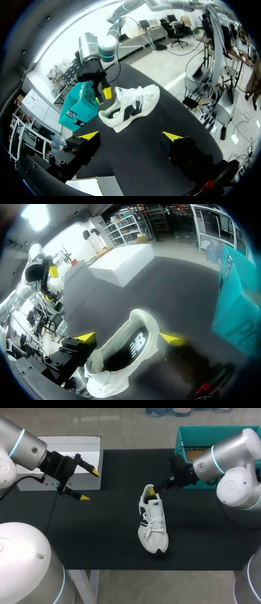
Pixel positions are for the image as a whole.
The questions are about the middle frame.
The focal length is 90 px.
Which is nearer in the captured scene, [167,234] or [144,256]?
[144,256]

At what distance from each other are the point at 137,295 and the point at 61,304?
2.265m

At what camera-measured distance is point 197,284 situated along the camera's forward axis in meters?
0.241

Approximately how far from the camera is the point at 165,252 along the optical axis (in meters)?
1.947

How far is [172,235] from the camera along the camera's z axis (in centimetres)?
272.3

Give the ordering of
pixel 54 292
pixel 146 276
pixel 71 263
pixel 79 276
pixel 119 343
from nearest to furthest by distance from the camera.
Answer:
1. pixel 119 343
2. pixel 146 276
3. pixel 79 276
4. pixel 54 292
5. pixel 71 263

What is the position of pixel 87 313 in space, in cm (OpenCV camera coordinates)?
(-20.3, 5.4, 40.3)

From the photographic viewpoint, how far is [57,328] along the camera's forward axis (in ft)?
4.356

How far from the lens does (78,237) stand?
9.152 feet

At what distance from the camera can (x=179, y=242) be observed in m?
2.088

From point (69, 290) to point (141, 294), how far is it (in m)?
0.879

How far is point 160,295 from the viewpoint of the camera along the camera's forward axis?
29.1 centimetres

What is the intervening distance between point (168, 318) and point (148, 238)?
353.3 centimetres

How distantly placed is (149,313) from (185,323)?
0.389ft

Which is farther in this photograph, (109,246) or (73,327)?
(109,246)

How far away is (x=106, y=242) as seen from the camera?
385.9 centimetres

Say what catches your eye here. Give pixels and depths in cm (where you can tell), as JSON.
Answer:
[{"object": "teal shoebox", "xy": [236, 310]}, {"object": "shoe", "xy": [136, 326]}, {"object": "dark insole", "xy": [130, 351], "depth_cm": 18.8}]

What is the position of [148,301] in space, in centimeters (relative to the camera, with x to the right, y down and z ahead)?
(7.1, -0.6, 29.7)
